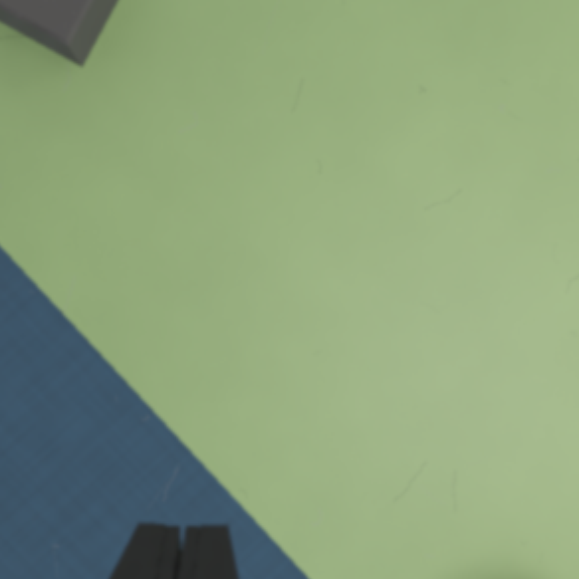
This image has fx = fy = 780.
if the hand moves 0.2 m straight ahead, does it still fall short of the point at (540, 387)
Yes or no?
No.
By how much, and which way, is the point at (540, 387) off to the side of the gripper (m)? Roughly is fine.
Estimate: 0.11 m to the right.
